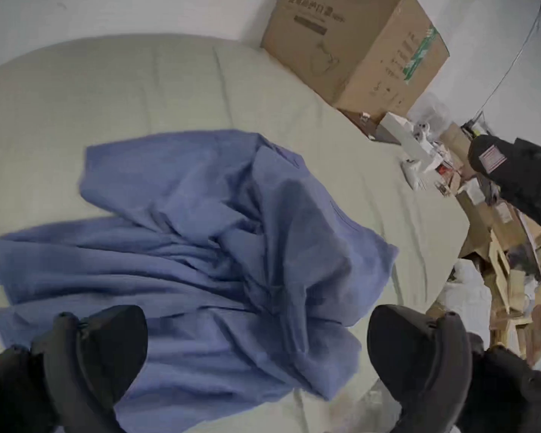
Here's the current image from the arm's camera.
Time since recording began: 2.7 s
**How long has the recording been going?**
The recording has been going for 2.7 seconds.

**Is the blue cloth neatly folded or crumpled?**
Crumpled

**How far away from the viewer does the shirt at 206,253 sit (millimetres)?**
215 mm.

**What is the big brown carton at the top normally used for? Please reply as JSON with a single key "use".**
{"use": "packing, storing or shipping goods"}

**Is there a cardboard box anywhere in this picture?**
Yes, there is.

